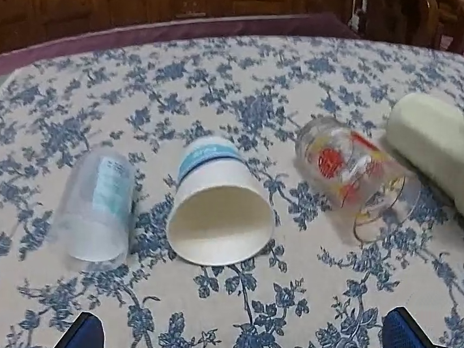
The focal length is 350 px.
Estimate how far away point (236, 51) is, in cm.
53.8
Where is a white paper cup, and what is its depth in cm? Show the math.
Position in the image: (220, 217)
Opposite edges: (176, 193), (274, 215)
Size in pixels = sqrt((274 - 176)^2 + (215 - 193)^2) = 100 px
Real size ≈ 6.4 cm
Depth = focal length * real size / size in pixels = 350 * 6.4 / 100 = 22.4 cm
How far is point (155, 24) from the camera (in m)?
1.02
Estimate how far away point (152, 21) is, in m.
1.08
